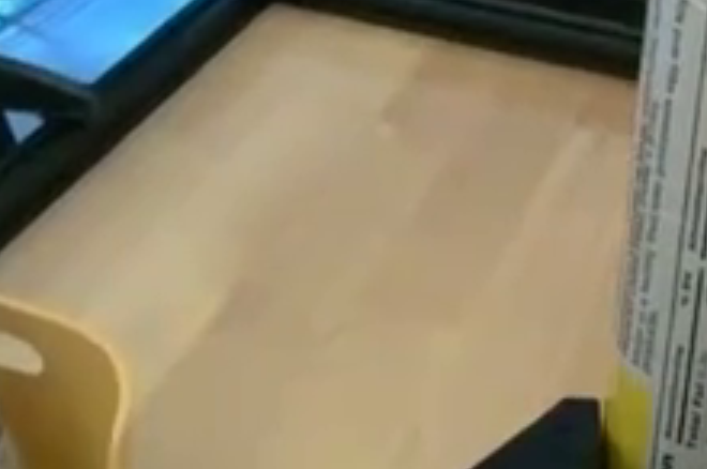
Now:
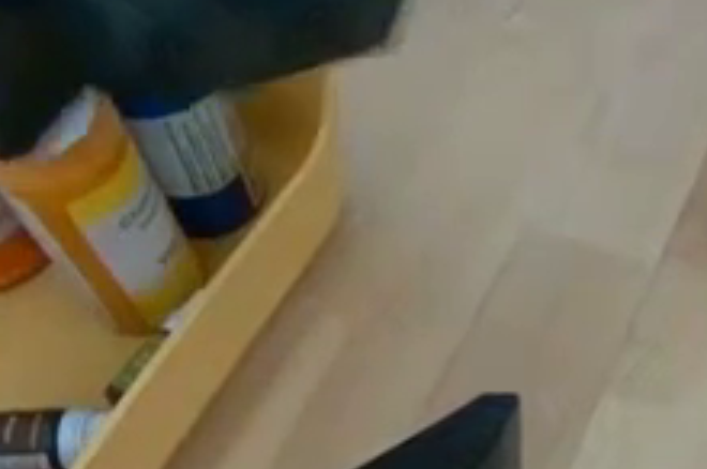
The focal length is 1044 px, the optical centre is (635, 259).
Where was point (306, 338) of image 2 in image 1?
out of view
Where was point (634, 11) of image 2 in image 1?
[452, 331]
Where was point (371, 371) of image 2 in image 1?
out of view
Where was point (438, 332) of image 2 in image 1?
out of view
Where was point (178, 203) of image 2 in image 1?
out of view
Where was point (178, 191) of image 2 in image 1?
out of view
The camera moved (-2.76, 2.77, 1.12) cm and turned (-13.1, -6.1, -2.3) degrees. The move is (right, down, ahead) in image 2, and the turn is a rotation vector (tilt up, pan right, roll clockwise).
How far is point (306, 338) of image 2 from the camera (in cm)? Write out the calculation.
In image 1: out of view, so can't triangulate
Depth by eye: about 32.1 cm
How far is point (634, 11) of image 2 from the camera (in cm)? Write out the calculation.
In image 1: (452, 331)
Lens distortion: small
Without the rotation = (452, 331) rotated by (13.1, 6.1, 2.3) degrees = (566, 86)
Disparity in y = 86 - 11 = 75 px
Pixels from centre = 86 - 259 = -173 px
Depth = (focal length * move down - pixels from centre * move ahead) / disparity = (1044 * 2.77 - (-173) * 1.12) / 75 = (2891.88 - (-193.76)) / 75 = 3085.64 / 75 = 41.1 cm
